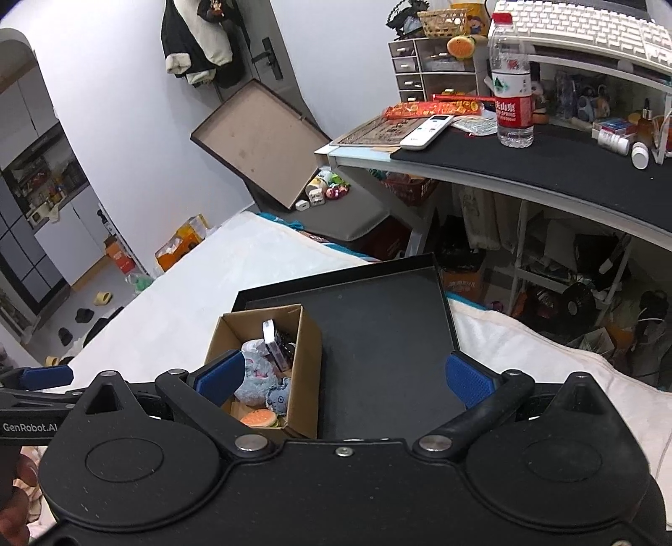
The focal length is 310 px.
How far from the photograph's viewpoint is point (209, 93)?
5.013 ft

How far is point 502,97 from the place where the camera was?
0.37 meters

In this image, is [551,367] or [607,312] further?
[607,312]

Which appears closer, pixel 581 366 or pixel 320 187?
pixel 581 366

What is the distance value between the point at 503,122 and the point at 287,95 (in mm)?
1034

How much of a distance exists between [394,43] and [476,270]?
683 millimetres

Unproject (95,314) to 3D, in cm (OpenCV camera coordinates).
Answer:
(-181.8, 27.2, 173.0)

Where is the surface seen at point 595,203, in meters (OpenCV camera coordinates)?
(0.305, -0.090, 0.281)

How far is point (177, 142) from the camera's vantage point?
4.999ft

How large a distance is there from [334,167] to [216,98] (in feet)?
4.98

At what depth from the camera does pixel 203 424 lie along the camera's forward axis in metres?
0.06

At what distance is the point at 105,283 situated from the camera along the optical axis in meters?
2.02

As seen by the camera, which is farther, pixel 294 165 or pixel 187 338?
pixel 294 165

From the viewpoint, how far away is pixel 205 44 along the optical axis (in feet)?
3.37

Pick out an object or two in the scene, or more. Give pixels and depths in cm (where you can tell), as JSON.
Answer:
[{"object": "desk", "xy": [525, 164], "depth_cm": 37.6}, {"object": "burger toy", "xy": [261, 419], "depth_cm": 40.5}, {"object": "water bottle", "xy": [513, 80]}, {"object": "black tray", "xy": [378, 336], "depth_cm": 52.0}, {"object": "grey plush", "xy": [258, 374], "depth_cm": 45.1}, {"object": "small blue plush", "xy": [279, 397], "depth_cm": 43.1}]

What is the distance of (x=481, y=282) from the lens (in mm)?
933

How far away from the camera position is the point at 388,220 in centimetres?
86.1

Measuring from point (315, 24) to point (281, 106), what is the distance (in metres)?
0.36
